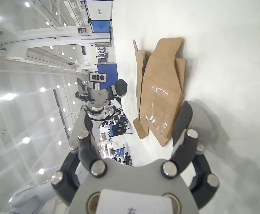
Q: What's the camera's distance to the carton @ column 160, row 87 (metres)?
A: Approximately 0.149m.
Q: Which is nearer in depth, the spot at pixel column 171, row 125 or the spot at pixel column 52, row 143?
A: The spot at pixel column 171, row 125.
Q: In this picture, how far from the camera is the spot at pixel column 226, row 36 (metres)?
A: Approximately 0.069m.
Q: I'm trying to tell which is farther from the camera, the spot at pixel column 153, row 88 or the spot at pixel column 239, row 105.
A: The spot at pixel column 153, row 88.
